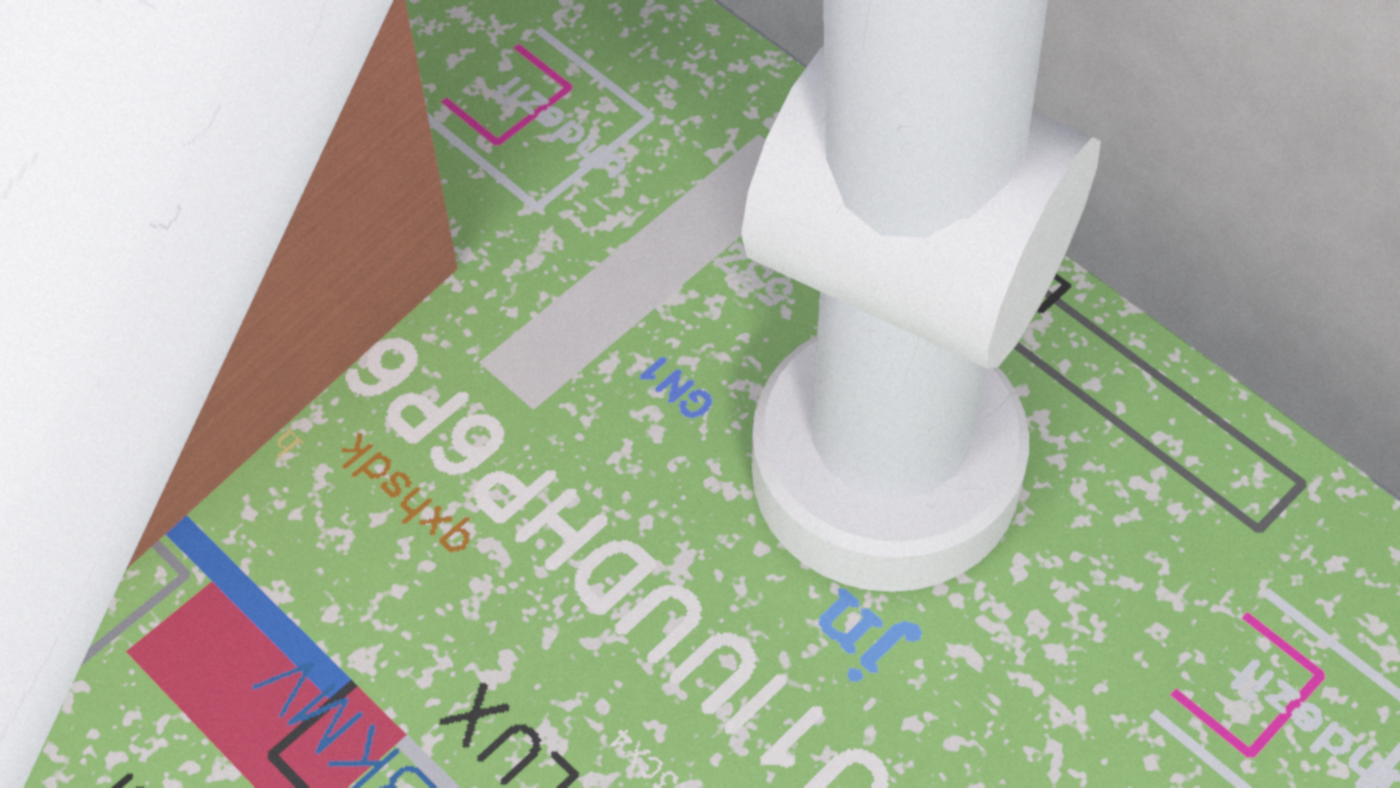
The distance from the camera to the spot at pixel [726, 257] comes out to 82.2 cm.
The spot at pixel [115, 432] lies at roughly 18.5 cm from the camera.
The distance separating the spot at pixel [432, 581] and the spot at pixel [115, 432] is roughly 56.9 cm.
